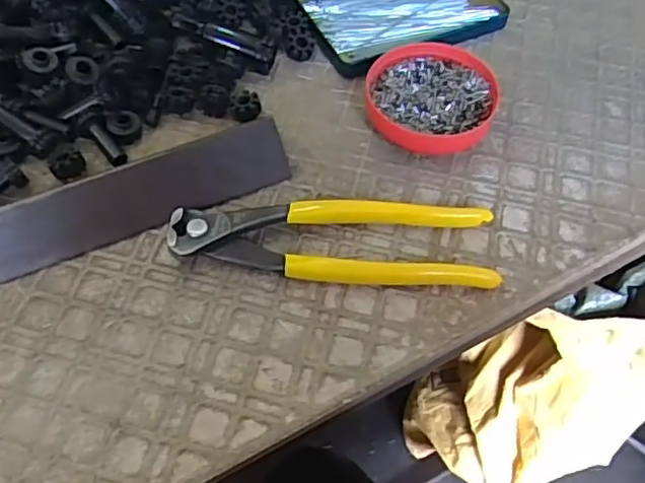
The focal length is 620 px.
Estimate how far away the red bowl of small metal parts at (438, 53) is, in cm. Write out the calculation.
Edges: (364, 98), (500, 98)
Real span across the view ≈ 8.3 cm
Span in the image = 500 - 364 = 136 px
Depth = focal length × real span / span in the image = 620 × 8.3 / 136 = 37.8 cm
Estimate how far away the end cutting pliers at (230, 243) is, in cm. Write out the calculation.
Edges: (171, 251), (499, 272)
Real span across the view ≈ 17.3 cm
Span in the image = √((499 - 171)² + (272 - 251)²) = 329 px
Depth = focal length × real span / span in the image = 620 × 17.3 / 329 = 32.6 cm
